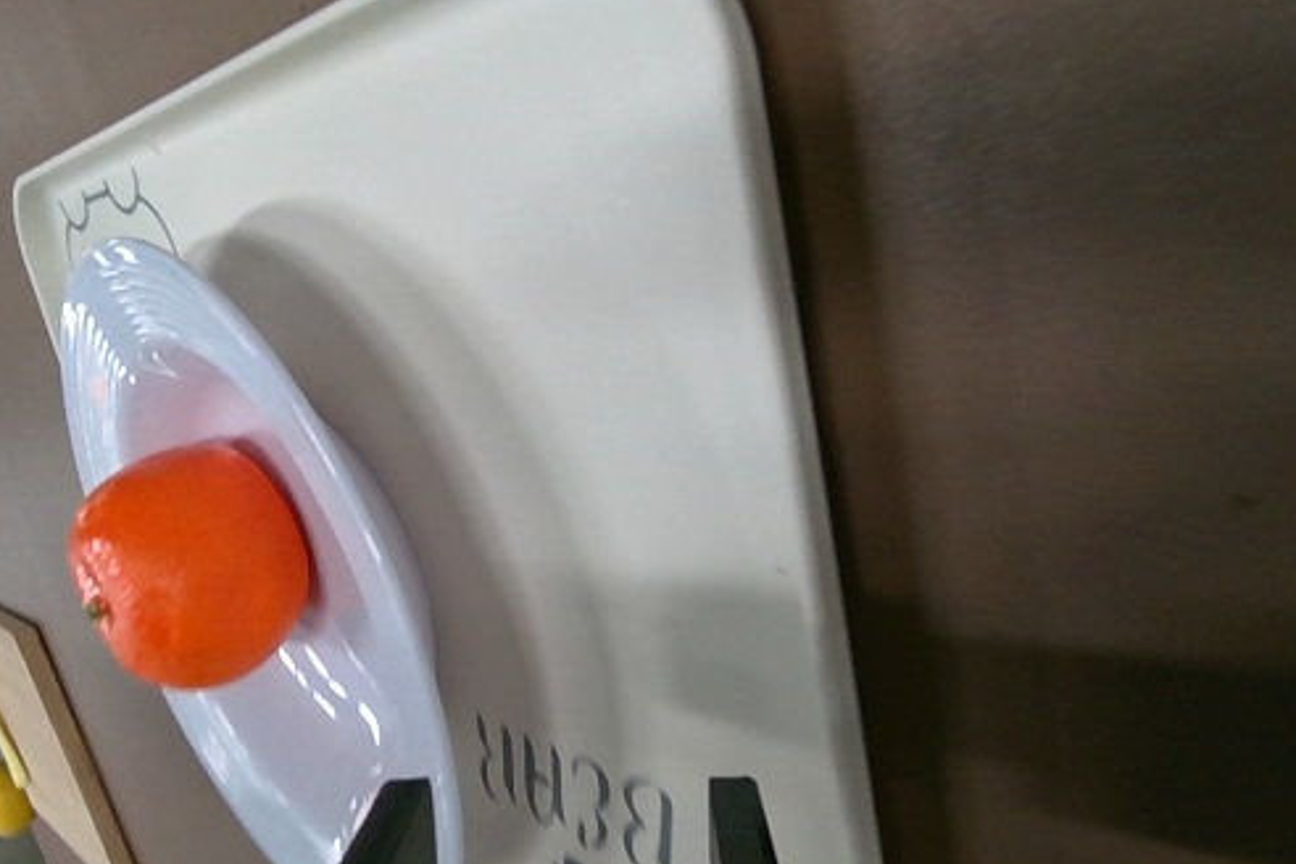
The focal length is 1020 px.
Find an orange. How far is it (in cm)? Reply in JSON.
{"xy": [188, 543], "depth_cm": 29.0}
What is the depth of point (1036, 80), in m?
0.129
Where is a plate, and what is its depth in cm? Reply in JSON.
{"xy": [298, 741], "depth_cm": 38.2}
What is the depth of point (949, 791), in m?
0.178
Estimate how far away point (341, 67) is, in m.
0.231
